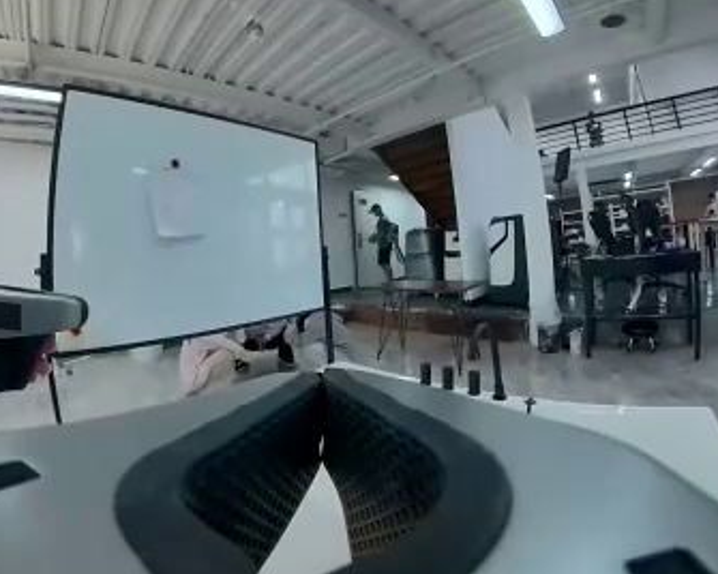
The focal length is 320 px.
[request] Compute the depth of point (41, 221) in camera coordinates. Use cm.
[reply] 276.6 cm
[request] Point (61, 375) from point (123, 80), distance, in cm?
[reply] 301.0 cm
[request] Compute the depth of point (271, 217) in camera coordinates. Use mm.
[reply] 1432 mm
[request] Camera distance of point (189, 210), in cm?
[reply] 111.6 cm
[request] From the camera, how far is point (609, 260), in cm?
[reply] 248.9 cm
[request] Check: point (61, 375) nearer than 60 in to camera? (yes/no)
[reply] No
